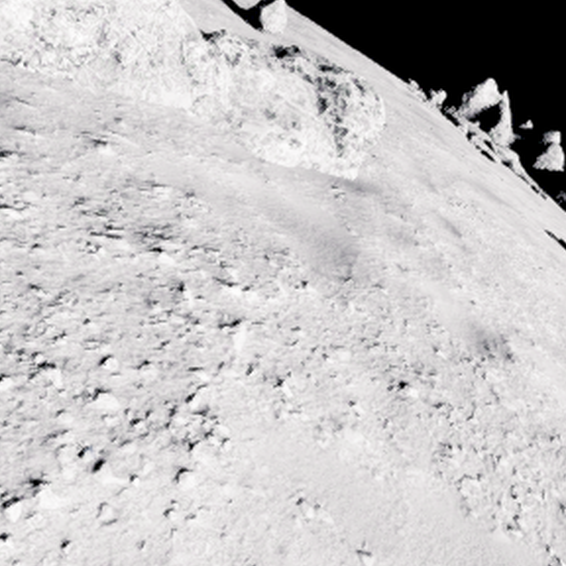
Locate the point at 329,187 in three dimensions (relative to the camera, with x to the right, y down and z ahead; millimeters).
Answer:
(382, -773, 4943)

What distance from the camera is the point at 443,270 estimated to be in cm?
486

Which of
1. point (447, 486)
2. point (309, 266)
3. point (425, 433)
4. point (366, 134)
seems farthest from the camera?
point (366, 134)

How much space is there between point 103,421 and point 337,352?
120 cm

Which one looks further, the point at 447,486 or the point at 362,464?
the point at 447,486

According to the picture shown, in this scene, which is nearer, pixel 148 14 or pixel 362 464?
pixel 362 464

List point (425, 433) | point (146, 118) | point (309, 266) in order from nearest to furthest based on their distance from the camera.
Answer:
1. point (425, 433)
2. point (309, 266)
3. point (146, 118)

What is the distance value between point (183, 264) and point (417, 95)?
18.3 metres

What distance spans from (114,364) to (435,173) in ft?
23.4

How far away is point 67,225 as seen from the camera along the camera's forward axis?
8.15 ft

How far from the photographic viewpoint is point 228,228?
324 centimetres

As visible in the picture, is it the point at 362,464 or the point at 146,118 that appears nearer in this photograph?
the point at 362,464

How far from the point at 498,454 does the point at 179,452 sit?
5.19 feet

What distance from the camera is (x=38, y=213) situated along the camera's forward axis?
2.45 meters

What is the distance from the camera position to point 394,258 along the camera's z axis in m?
4.42

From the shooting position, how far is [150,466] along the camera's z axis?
1.73 m

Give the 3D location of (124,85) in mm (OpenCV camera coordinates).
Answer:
(-979, -1274, 4076)

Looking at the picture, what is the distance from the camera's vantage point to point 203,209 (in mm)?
3269

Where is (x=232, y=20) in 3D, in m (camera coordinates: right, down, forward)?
(-0.71, -3.80, 8.85)

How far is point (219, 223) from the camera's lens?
10.6ft

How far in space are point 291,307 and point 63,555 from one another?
158 cm

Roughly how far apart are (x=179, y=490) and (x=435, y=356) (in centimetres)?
193

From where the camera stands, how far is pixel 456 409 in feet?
9.65
